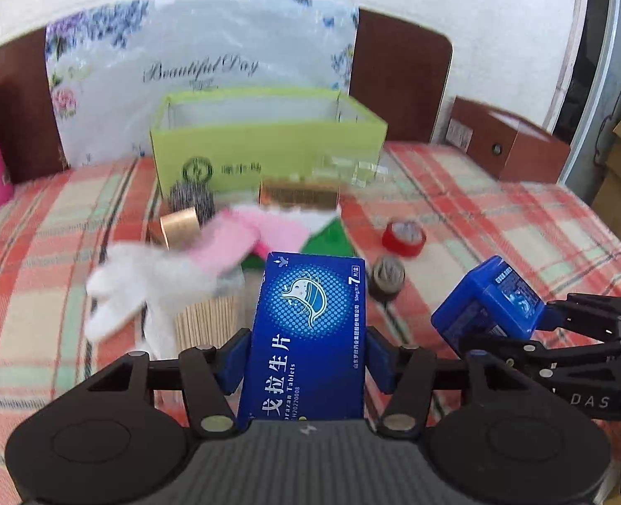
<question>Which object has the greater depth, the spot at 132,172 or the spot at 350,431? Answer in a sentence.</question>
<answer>When the spot at 132,172 and the spot at 350,431 are compared by camera distance, the farther is the spot at 132,172.</answer>
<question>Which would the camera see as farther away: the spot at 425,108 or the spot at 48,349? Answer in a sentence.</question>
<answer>Of the spot at 425,108 and the spot at 48,349, the camera is farther from the spot at 425,108.</answer>
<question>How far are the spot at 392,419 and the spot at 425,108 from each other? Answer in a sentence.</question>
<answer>The segment joining the spot at 392,419 and the spot at 425,108 has a length of 61.2 cm.</answer>
